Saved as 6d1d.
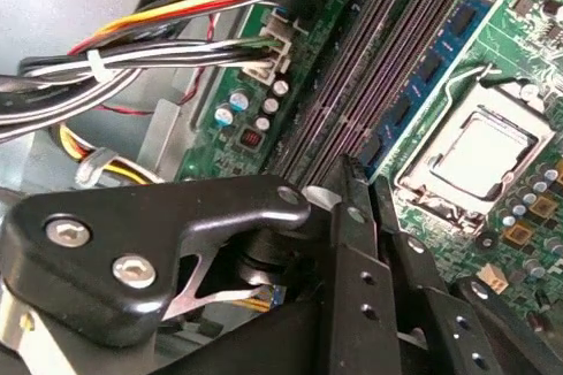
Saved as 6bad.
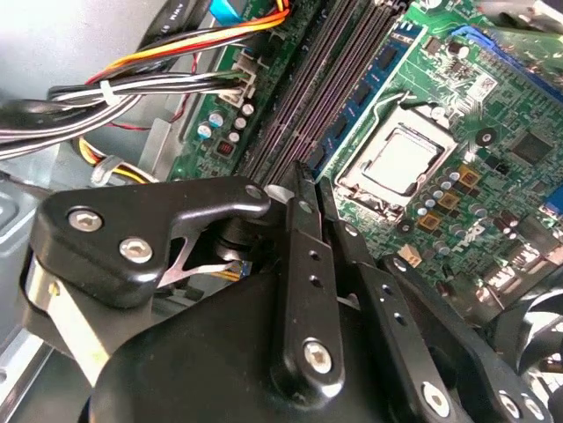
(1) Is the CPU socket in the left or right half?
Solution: Right
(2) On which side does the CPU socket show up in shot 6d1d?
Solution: Right
